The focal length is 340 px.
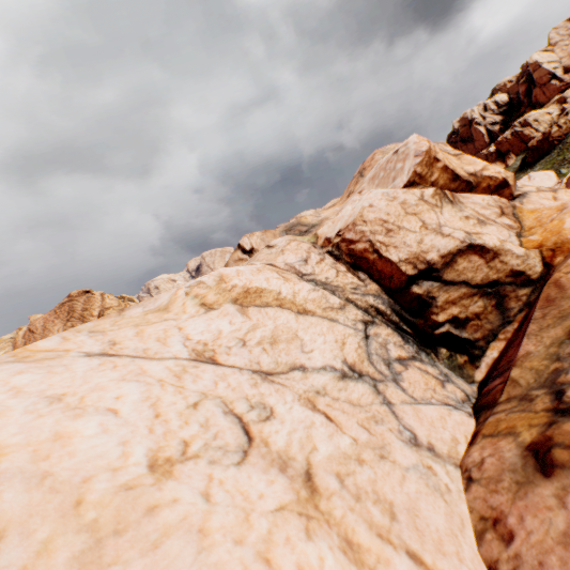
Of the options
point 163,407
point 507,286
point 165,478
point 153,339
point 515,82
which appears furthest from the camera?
point 515,82

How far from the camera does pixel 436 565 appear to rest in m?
5.40

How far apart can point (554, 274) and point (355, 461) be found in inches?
350

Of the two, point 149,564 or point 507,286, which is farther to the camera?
point 507,286

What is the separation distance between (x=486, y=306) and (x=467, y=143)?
78.8 m

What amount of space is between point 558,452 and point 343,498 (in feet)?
12.7

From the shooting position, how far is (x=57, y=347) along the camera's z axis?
8.77 metres

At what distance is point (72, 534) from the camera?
456 cm

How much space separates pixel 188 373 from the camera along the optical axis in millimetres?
8393

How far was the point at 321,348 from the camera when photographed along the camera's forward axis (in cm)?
1117

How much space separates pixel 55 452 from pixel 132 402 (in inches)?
61.8

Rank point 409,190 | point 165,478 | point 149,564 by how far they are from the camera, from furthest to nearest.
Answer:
point 409,190, point 165,478, point 149,564

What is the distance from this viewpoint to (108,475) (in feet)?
17.5

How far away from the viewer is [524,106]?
6712 cm

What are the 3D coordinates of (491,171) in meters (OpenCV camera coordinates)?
(11.37, -6.25, 17.97)

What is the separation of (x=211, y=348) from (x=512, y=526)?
7.64 metres

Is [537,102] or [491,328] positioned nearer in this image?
[491,328]

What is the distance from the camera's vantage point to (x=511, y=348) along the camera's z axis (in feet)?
37.7

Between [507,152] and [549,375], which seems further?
[507,152]

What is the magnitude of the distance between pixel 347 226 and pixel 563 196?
506 inches

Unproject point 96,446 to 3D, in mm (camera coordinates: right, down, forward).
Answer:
(-3001, 2581, 5770)

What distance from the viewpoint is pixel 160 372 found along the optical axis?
8.07 meters

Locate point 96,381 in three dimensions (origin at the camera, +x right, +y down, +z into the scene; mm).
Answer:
(-3849, 1967, 7357)
